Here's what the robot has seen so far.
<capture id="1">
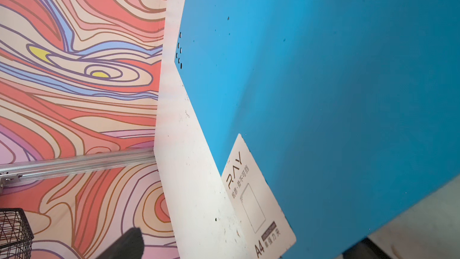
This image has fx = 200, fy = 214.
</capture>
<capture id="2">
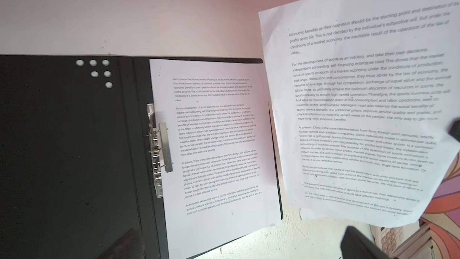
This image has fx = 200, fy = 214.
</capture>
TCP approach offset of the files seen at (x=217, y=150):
9.4 inches.
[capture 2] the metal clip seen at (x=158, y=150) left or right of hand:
Left.
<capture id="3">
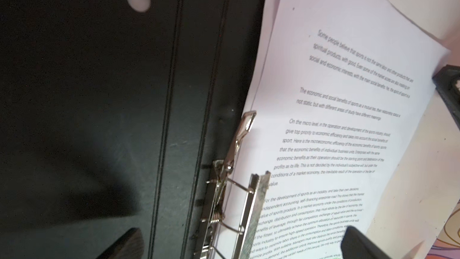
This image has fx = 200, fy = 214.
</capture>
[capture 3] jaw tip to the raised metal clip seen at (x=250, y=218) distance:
0.7 inches.
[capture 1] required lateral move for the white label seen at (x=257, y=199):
Right.
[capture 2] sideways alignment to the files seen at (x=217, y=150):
Left 1.3 inches.
